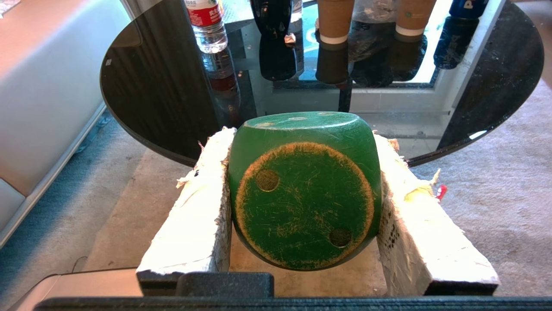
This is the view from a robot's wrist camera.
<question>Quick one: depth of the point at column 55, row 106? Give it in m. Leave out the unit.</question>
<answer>0.811</answer>
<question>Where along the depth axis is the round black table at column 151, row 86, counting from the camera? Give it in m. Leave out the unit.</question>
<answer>0.552</answer>
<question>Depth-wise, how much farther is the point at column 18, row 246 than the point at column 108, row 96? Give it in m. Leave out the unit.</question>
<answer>0.312</answer>
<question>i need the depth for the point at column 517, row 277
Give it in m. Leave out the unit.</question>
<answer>0.660</answer>
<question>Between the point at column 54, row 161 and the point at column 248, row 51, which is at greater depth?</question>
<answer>point at column 54, row 161</answer>
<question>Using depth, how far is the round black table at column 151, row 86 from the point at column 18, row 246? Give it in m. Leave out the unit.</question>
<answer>0.749</answer>
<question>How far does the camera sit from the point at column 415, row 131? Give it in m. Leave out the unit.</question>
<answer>0.410</answer>
